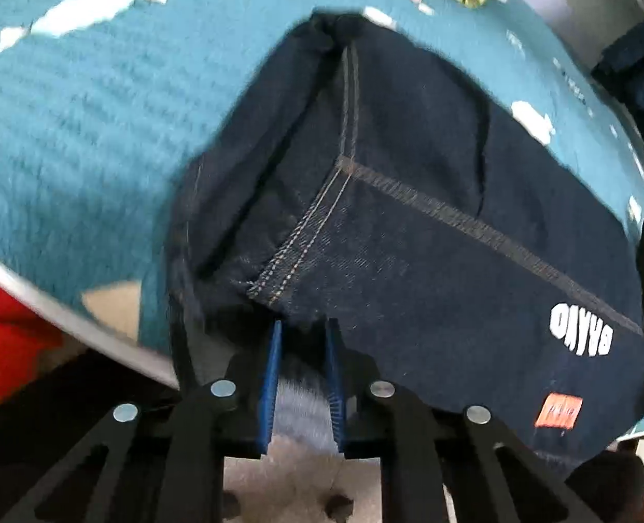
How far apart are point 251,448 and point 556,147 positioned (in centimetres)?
45.8

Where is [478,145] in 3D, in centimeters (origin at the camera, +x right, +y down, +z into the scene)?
(10.3, -7.4, 17.9)

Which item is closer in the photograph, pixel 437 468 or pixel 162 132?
pixel 437 468

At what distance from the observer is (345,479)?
0.550 metres

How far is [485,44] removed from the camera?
33.1 centimetres

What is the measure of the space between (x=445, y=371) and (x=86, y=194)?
0.672 ft

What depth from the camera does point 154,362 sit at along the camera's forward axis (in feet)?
0.444

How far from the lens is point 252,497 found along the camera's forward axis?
49.4cm

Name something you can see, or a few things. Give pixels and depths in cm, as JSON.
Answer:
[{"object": "teal quilted bedspread", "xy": [68, 122], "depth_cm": 13.0}]

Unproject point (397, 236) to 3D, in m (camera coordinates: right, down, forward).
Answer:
(0.036, -0.012, 0.149)

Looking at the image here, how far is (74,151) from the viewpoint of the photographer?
13.0cm

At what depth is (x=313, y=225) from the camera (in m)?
0.138

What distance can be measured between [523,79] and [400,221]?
1.348 ft

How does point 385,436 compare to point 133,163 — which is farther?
point 133,163

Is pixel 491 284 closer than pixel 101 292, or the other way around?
pixel 101 292

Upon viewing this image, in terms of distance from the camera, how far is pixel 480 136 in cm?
18.2

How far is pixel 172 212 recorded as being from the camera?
0.141 metres
